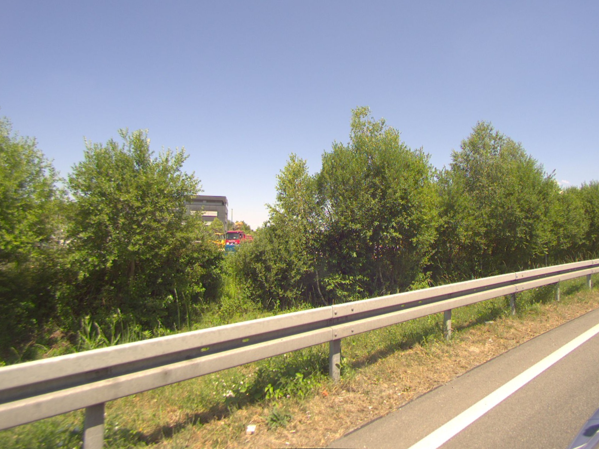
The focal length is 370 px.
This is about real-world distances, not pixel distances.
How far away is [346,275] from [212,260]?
621 cm

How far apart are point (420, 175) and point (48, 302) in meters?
16.0

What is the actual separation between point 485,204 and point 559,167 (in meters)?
6.03

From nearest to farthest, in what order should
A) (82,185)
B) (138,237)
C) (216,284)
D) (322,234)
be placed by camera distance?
(82,185) → (138,237) → (216,284) → (322,234)

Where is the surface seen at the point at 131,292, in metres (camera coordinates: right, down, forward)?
(-5.35, 2.08, 12.15)

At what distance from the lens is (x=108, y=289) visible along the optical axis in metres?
13.1

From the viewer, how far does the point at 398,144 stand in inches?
685

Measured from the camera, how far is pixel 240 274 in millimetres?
16763

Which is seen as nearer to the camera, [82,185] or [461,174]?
[82,185]

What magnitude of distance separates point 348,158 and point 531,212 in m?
12.8

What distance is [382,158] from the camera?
1775cm

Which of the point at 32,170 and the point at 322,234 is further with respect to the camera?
the point at 322,234

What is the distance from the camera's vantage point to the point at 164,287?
14.2 metres

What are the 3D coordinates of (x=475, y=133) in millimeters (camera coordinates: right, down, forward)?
(11821, -5850, 24388)

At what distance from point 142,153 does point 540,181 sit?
76.4 ft

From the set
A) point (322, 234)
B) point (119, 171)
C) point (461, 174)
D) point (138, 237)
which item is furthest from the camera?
point (461, 174)

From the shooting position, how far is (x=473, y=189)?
961 inches

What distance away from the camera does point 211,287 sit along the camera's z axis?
15950mm

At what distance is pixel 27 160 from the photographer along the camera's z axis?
1044cm

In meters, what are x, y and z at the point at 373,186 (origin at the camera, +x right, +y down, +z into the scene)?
(3.55, -1.76, 17.59)

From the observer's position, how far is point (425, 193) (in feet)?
57.3

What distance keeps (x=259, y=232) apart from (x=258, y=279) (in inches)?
97.6

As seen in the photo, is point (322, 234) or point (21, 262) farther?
point (322, 234)
